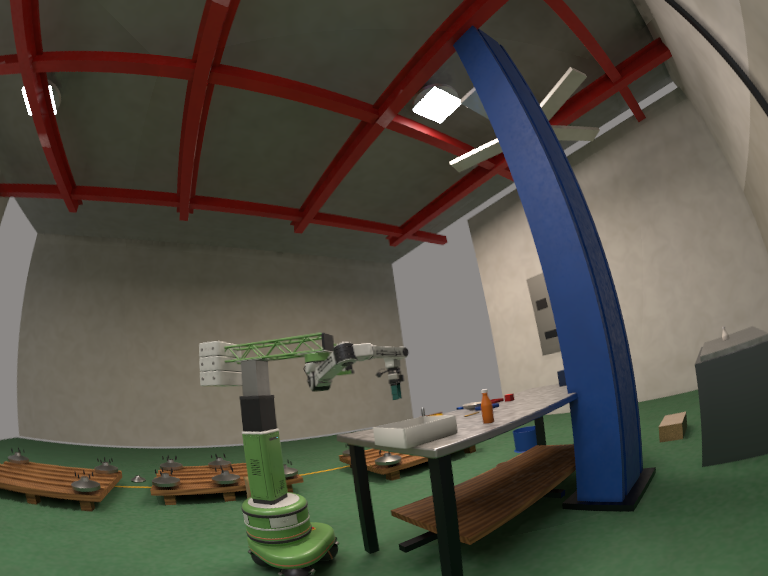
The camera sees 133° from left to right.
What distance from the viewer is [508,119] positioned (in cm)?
243.6

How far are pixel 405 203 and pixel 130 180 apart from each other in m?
6.06

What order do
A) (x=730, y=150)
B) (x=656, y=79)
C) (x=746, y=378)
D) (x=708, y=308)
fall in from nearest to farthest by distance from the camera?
1. (x=746, y=378)
2. (x=730, y=150)
3. (x=708, y=308)
4. (x=656, y=79)

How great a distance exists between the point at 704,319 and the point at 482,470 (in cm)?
410.2

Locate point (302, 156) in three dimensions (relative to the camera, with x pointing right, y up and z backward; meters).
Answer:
(-1.459, 2.355, -5.470)

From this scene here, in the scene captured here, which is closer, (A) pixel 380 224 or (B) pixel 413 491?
(B) pixel 413 491

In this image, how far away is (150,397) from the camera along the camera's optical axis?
6.04 meters

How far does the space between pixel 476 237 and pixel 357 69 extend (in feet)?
16.21

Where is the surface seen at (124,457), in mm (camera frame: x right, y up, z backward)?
(-4762, -3110, -4160)

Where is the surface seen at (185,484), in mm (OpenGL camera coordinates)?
(-2128, -2106, -2649)

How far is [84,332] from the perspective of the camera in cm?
550.5

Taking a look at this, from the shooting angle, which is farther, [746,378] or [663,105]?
[663,105]

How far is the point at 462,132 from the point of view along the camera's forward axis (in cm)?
533.2

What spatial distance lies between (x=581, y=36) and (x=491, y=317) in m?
5.82

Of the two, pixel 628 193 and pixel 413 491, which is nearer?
pixel 413 491

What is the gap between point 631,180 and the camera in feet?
14.54

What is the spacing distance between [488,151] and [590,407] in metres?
3.90

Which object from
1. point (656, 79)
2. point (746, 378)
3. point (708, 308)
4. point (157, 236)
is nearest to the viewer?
point (746, 378)

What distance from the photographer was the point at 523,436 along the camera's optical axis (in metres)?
3.56

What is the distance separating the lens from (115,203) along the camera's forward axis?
17.440 ft

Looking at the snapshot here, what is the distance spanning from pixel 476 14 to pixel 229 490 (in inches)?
223.29

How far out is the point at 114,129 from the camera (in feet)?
11.85

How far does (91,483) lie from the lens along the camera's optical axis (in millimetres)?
1811
